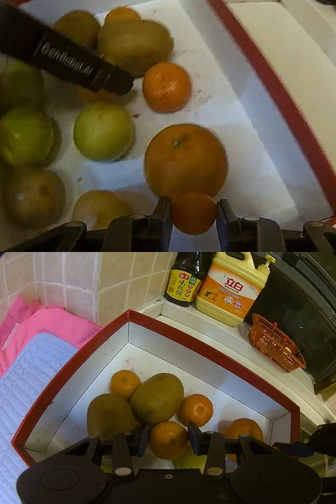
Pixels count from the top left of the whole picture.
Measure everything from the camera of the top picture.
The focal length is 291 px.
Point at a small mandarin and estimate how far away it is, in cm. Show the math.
Pixel: (193, 212)
Opposite edges: (194, 191), (194, 235)
Size in the image = 235 − 191 = 44 px
Physical size ≈ 2.0 cm
Depth = focal length × physical size / size in the image = 291 × 2.0 / 44 = 13.2 cm
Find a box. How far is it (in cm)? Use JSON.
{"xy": [271, 102], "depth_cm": 21.2}
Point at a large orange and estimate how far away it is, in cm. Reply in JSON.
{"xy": [185, 159], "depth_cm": 17.7}
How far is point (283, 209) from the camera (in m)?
0.218
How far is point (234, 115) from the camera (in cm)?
25.4
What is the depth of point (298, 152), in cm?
19.8
